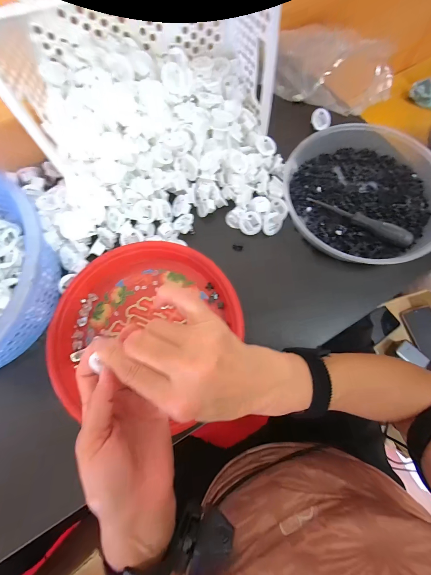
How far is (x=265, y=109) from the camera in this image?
35.4 centimetres

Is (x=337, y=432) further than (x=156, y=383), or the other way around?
(x=337, y=432)

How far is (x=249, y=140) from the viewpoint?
0.380m

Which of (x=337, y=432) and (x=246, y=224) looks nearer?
(x=246, y=224)

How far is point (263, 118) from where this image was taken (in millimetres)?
366

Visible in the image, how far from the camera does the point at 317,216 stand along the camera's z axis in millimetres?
368

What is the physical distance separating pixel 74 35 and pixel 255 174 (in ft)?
0.953

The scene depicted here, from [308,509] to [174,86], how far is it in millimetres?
554

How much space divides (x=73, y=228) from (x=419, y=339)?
0.951 m

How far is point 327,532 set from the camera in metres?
0.219

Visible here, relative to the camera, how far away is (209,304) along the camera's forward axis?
1.097ft

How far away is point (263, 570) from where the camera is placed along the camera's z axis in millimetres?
216

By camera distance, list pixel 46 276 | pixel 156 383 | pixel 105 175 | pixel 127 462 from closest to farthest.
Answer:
pixel 156 383, pixel 127 462, pixel 46 276, pixel 105 175

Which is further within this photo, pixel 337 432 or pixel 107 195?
pixel 337 432

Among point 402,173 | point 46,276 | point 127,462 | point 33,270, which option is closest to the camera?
point 127,462

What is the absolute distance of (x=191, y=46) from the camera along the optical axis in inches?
13.80

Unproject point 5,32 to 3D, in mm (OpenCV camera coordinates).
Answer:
(-231, -282, 267)

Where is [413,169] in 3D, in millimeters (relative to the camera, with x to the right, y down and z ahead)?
(308, -184, 375)

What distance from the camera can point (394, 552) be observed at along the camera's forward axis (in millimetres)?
188

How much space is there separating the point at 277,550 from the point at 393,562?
97mm

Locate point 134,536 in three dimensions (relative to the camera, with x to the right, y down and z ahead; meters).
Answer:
(-0.060, 0.185, 0.179)

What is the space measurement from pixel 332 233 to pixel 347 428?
13.79 inches

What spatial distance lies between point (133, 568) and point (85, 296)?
281 mm
